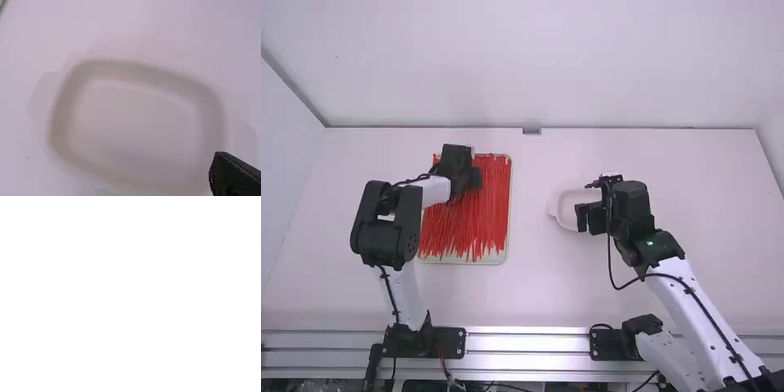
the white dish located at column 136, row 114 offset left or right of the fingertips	46 millimeters right
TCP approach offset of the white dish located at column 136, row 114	172 millimeters
